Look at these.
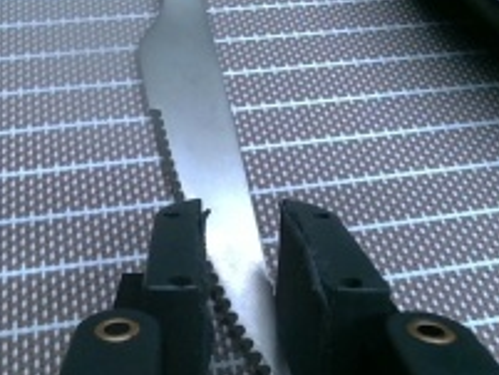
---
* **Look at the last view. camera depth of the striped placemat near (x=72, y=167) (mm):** 123
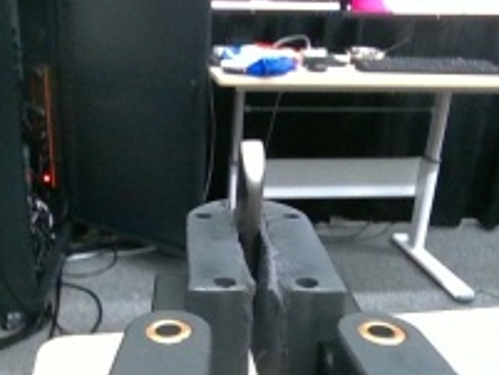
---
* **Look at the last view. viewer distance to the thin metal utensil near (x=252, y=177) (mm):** 98
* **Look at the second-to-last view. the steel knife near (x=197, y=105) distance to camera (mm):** 137
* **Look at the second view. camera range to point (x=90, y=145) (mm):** 1863
